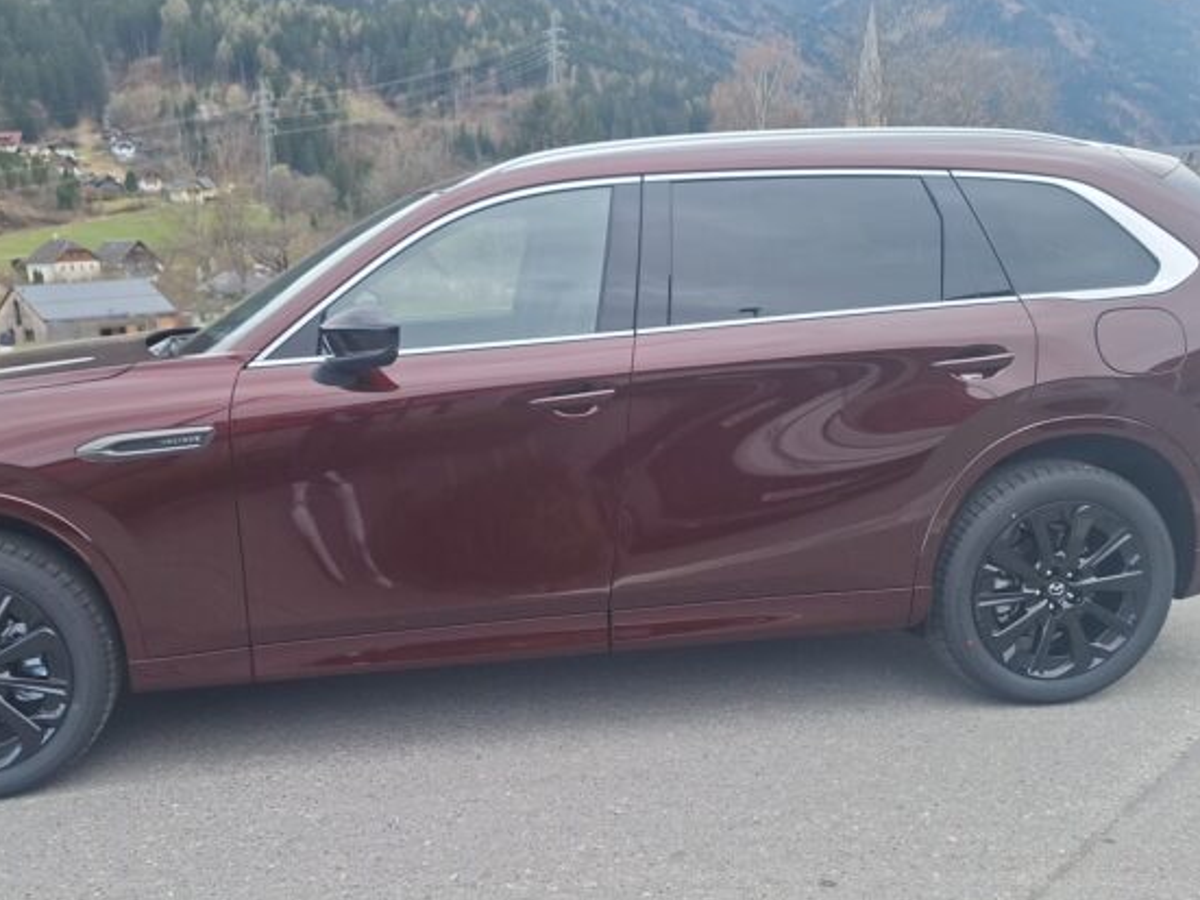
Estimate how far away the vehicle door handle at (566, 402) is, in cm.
308.2
